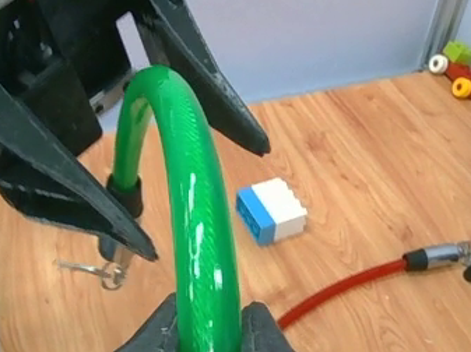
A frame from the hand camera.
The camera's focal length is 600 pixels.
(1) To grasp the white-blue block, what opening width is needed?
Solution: 2.6 inches.
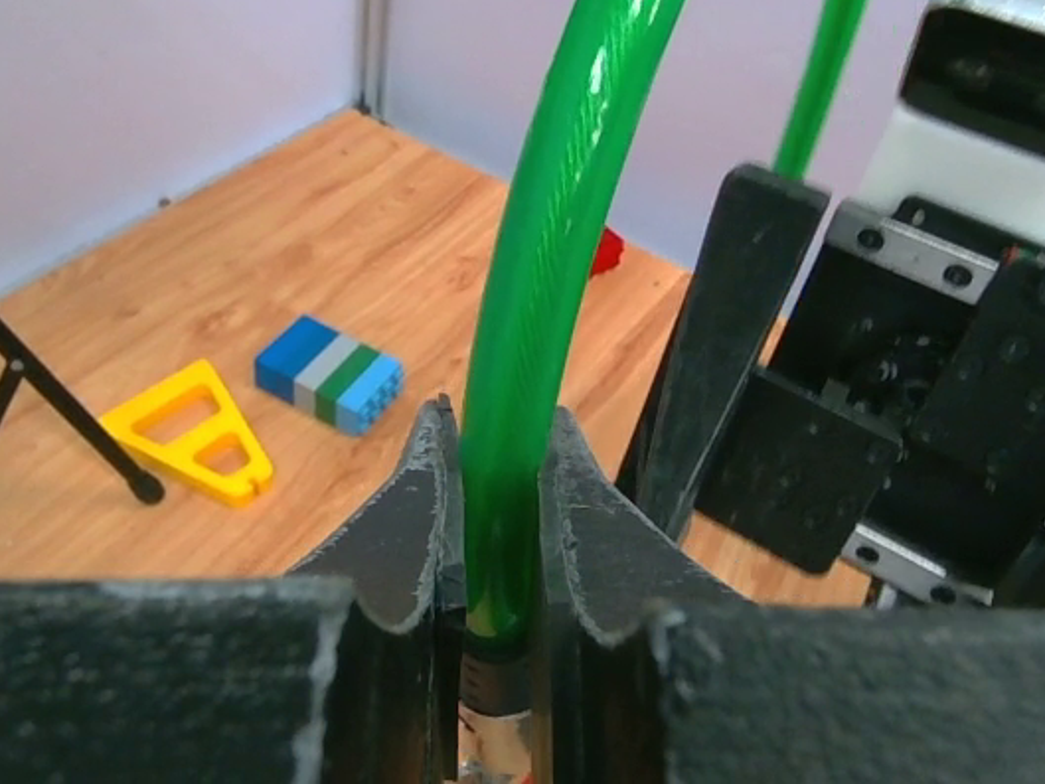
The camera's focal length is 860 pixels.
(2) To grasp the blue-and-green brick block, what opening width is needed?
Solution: 2.8 inches.
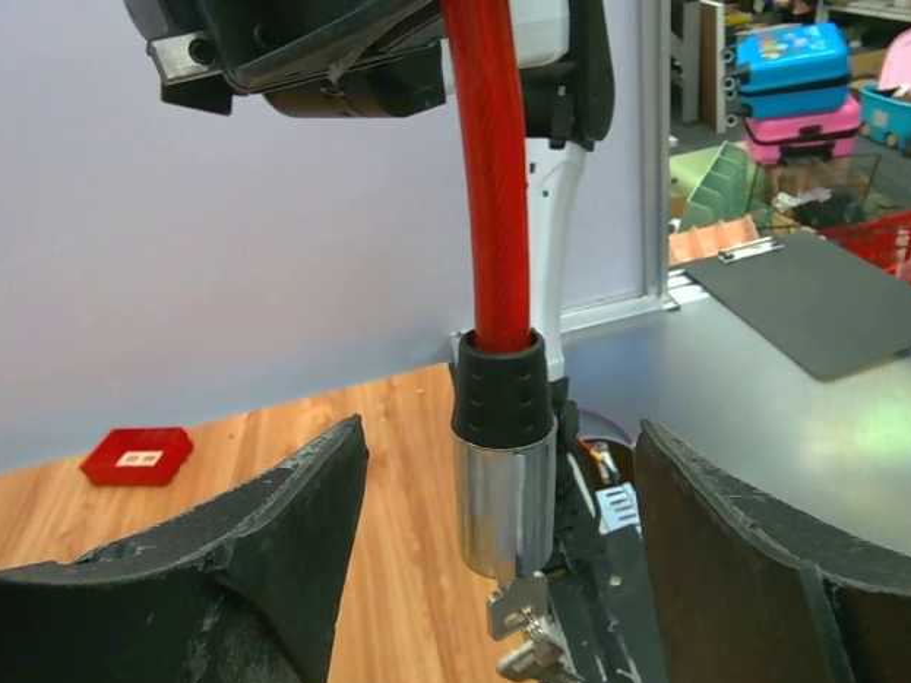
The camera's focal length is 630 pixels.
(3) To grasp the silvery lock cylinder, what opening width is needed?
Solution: 0.9 inches.
